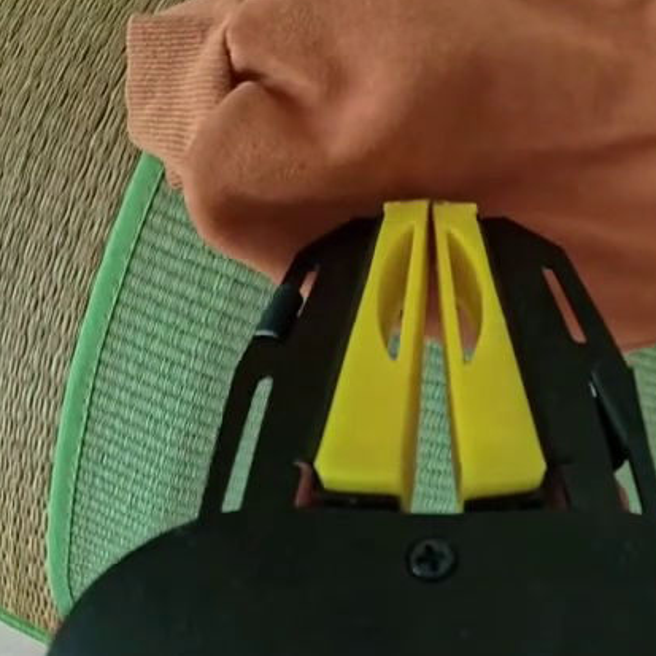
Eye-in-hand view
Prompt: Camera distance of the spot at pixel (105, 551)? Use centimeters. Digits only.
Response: 23.2

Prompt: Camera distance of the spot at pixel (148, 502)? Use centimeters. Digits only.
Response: 22.5

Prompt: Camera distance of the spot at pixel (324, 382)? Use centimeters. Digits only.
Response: 8.2

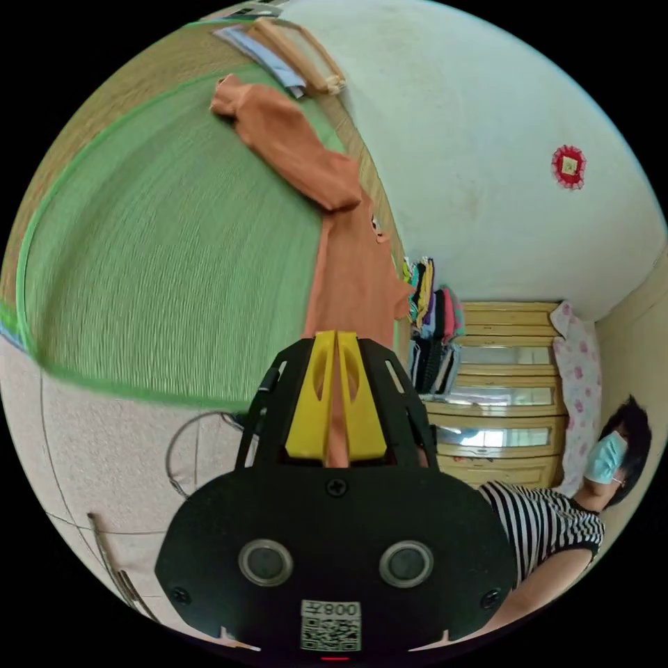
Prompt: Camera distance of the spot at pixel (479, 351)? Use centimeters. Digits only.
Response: 144.7

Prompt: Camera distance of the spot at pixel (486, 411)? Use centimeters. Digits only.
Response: 131.3

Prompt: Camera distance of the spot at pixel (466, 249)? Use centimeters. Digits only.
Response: 104.4

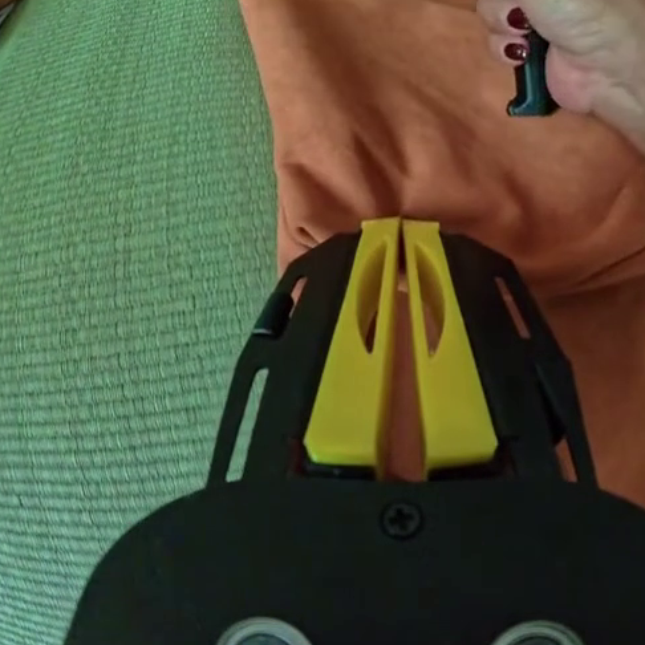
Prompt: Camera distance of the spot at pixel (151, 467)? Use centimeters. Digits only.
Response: 16.9

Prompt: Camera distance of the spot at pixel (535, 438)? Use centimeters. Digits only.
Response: 6.3

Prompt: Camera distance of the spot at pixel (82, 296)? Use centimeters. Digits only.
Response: 17.9

